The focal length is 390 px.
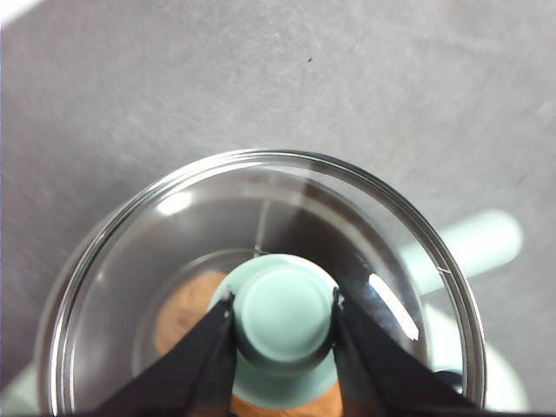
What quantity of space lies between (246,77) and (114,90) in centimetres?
13.0

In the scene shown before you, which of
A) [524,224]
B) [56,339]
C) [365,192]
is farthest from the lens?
[524,224]

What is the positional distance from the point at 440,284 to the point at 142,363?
12.9 cm

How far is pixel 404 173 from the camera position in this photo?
376 mm

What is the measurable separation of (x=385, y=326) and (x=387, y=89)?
0.318 m

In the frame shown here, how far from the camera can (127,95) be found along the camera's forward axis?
385 mm

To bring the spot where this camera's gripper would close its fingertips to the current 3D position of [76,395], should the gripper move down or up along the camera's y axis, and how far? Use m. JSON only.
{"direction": "down", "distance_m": 0.038}

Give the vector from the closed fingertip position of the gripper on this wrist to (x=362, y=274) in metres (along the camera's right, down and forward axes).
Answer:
(0.033, -0.001, 0.048)

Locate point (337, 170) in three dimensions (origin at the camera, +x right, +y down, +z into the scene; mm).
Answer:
(23, -17, 174)

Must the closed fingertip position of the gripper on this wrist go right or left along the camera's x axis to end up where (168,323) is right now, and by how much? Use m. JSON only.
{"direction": "left", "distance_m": 0.050}

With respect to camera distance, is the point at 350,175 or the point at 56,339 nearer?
the point at 56,339

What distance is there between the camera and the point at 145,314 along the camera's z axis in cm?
16.9

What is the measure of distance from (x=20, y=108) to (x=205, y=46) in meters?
0.188

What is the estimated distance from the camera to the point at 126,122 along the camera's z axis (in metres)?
0.371

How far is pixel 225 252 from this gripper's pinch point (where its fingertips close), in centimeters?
6.4

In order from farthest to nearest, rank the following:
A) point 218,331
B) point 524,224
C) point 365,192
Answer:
point 524,224
point 365,192
point 218,331

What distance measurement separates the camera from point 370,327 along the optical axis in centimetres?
9.5

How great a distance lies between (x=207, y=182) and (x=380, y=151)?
9.79 inches

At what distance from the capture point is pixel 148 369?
8.0cm

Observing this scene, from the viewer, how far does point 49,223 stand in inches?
12.70

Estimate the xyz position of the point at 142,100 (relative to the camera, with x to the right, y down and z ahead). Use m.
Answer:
(-0.138, -0.106, 0.385)

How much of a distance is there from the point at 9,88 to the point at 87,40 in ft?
0.295

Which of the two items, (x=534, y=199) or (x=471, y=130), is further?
(x=471, y=130)

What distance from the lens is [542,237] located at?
35.8 cm

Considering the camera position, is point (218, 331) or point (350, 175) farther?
point (350, 175)

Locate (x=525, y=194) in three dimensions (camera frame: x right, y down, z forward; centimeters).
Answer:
(22.8, -1.4, 37.7)

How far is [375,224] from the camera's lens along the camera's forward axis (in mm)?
178
